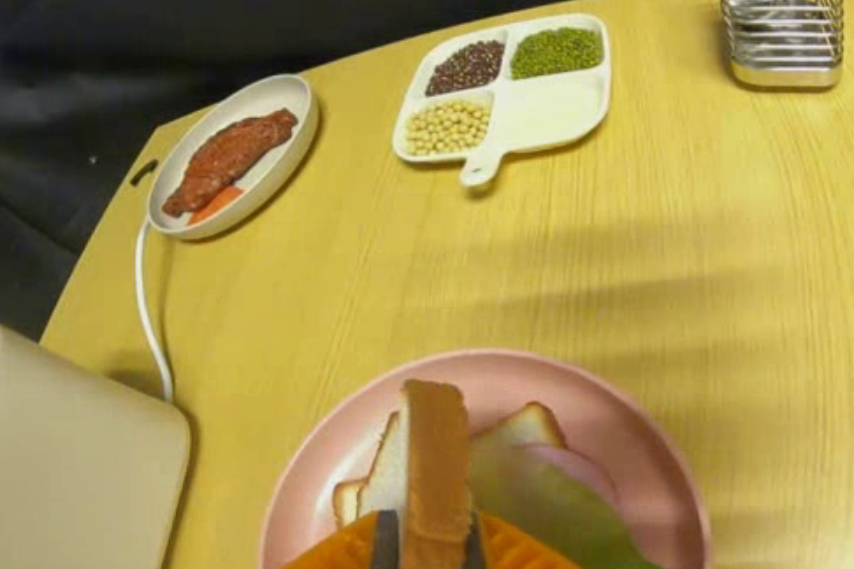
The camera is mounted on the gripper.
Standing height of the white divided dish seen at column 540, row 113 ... 0.7 in
